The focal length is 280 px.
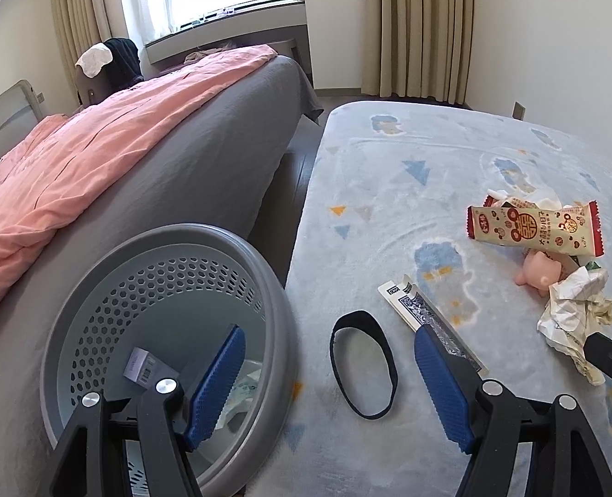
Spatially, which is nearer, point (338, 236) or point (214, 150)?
point (338, 236)

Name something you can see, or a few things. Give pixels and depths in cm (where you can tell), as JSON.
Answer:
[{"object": "grey basket", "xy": [278, 318], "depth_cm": 18.0}, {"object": "black band", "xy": [363, 366]}]

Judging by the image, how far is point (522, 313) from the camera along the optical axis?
17.2 cm

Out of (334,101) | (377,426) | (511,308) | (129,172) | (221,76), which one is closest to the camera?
(377,426)

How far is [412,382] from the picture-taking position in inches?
6.14

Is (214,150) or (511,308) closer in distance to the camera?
(511,308)

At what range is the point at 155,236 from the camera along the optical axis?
0.267m

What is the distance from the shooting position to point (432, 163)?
321 mm

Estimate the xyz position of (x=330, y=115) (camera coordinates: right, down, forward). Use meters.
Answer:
(0.039, -0.235, 0.457)

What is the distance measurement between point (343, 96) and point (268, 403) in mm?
2007

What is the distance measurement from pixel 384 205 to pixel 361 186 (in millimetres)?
40

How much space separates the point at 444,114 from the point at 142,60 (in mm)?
2534

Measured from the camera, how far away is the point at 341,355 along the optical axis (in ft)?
0.580

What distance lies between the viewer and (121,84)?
132.0 centimetres

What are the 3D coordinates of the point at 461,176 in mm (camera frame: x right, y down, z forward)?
(186, -90, 299)

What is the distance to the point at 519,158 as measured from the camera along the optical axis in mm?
327

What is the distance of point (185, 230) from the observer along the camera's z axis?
0.261 metres

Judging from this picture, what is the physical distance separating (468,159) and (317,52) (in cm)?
177.1
